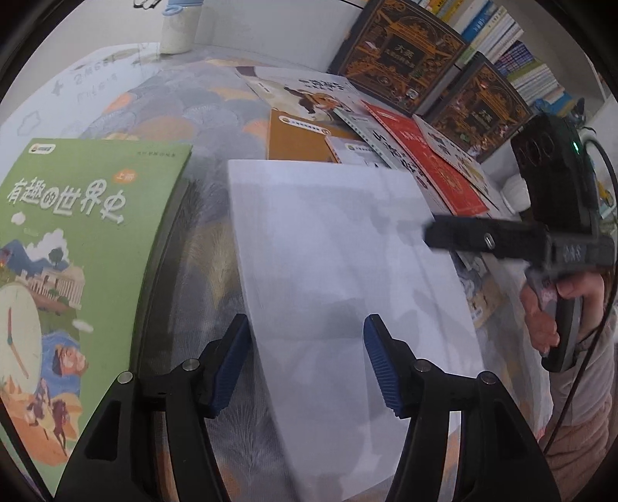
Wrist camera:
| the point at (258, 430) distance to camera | 0.10 meters. |
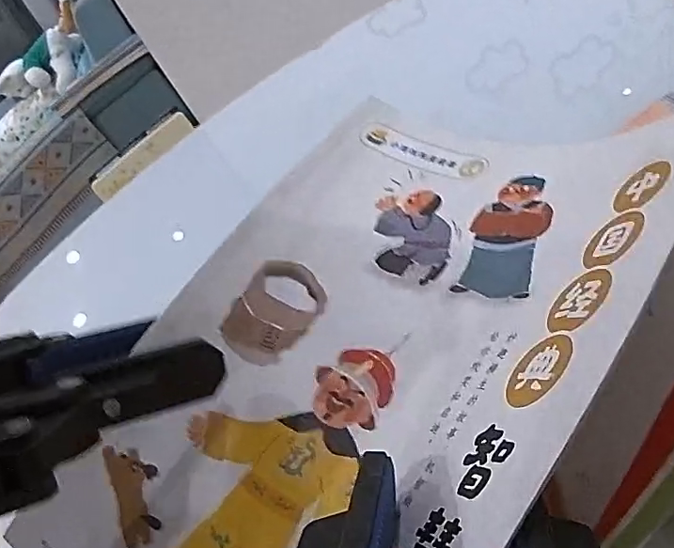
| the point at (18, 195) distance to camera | 1.39 meters. |
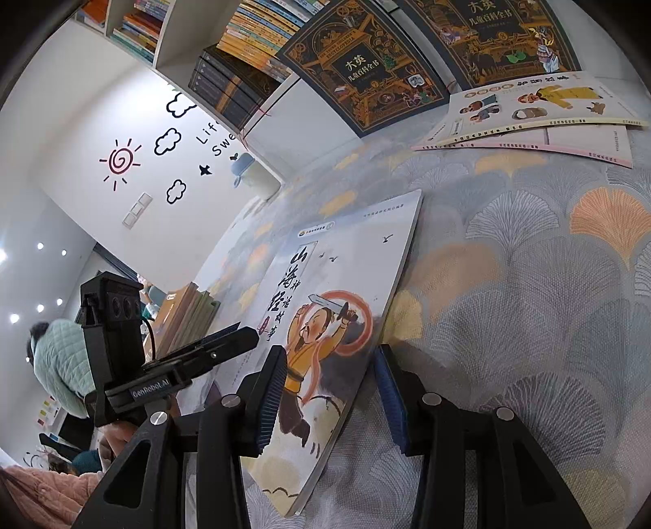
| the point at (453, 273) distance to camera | 0.12 meters. |
